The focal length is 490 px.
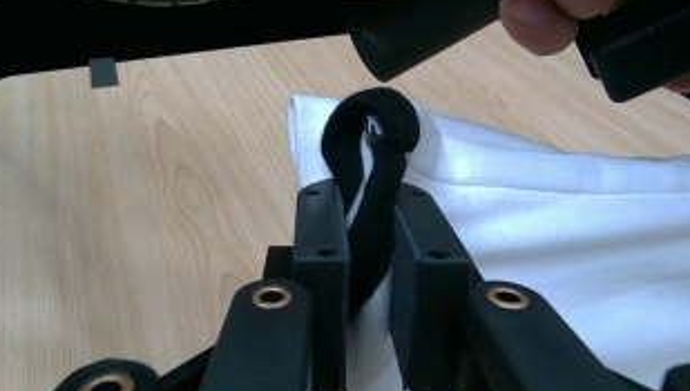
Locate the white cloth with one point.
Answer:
(601, 211)

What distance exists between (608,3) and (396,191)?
81 millimetres

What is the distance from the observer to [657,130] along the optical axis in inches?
17.12

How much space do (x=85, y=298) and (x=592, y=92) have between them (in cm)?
45.8

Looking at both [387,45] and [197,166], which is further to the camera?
[197,166]

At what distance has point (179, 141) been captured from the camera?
342 millimetres

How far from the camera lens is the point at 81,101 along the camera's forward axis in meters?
0.363

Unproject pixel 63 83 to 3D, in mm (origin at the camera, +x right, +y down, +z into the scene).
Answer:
(-229, -91, 378)

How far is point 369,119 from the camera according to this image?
4.74 inches

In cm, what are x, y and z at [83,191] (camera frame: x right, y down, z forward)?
(-16.5, -0.3, 29.5)

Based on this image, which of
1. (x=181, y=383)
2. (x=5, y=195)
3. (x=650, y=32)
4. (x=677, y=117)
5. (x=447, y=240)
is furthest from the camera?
(x=677, y=117)

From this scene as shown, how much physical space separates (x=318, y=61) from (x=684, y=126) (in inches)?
13.09

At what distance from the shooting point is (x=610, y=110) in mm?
452

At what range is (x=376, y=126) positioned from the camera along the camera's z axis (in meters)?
0.119

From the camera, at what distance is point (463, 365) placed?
73 mm

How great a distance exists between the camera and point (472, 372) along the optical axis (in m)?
0.071

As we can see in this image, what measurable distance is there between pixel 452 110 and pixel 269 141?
0.532 ft

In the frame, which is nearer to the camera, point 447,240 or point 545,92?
point 447,240
